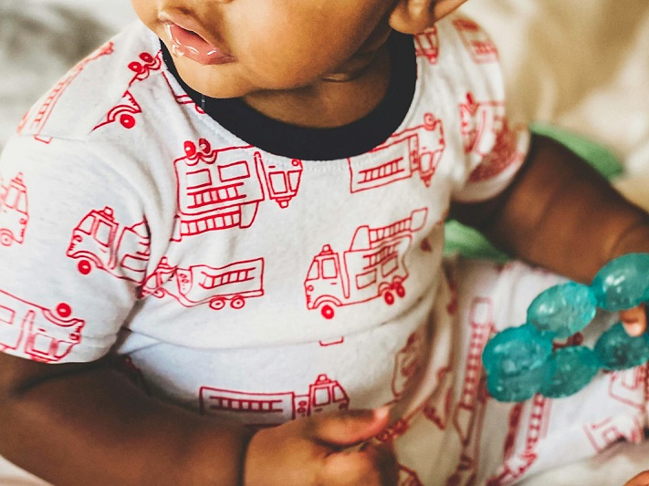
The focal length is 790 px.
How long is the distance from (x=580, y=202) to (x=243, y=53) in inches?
15.5

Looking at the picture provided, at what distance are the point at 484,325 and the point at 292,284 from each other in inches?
9.3

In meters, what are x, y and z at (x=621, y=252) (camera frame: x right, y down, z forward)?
(0.25, 0.01, 0.68)

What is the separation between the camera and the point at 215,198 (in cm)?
49

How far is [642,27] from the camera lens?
3.47 ft

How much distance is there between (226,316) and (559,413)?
1.01 ft

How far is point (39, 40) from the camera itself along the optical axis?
2.93ft

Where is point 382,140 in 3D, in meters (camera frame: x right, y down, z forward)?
(0.04, -0.07, 0.55)

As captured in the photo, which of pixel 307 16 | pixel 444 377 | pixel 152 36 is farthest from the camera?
pixel 444 377

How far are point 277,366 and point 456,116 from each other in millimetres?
232

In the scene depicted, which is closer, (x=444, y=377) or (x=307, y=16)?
(x=307, y=16)

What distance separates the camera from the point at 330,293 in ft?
1.81

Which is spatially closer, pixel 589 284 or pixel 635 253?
pixel 635 253

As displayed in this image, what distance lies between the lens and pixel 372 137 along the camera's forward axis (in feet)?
1.77

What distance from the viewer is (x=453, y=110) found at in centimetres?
60

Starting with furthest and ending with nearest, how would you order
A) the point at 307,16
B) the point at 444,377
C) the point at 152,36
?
1. the point at 444,377
2. the point at 152,36
3. the point at 307,16

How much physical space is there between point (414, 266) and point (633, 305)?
0.16 m

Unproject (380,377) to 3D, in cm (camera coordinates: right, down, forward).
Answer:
(4, 10, 59)

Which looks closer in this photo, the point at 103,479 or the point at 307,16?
the point at 307,16

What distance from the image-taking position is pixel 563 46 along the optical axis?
39.8 inches

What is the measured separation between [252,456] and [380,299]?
144 mm

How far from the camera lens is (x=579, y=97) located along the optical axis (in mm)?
1010

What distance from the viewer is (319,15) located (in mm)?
428
